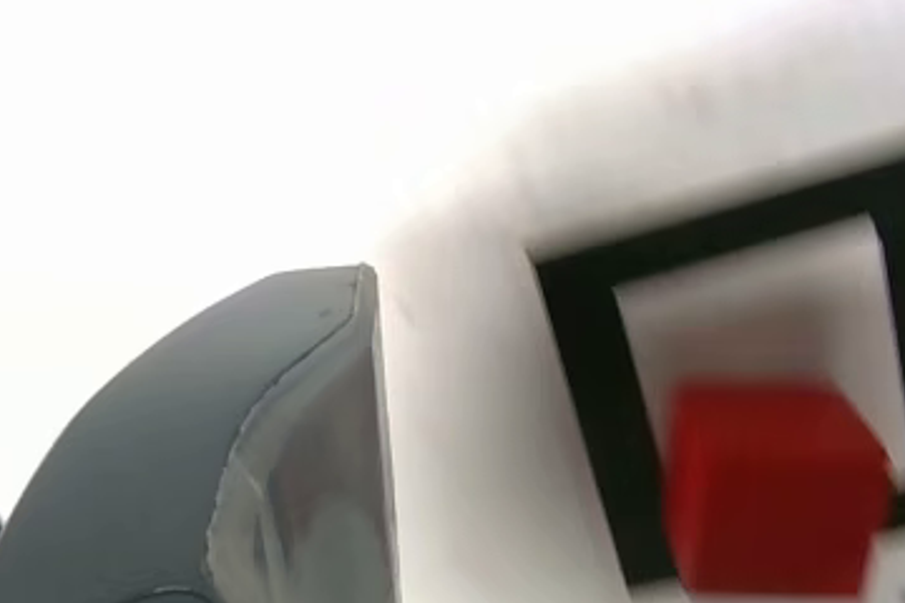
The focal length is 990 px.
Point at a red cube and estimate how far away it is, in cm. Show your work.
Position in the image: (780, 486)
Endpoints: (667, 485), (891, 492)
Size in the image = sqrt((891 - 667)^2 + (492 - 485)^2) = 224 px
Real size ≈ 4.9 cm
Distance from the camera = focal length * real size / size in the image = 990 * 4.9 / 224 = 21.7 cm
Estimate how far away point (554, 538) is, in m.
0.27
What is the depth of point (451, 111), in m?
0.23
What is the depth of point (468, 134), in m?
0.23
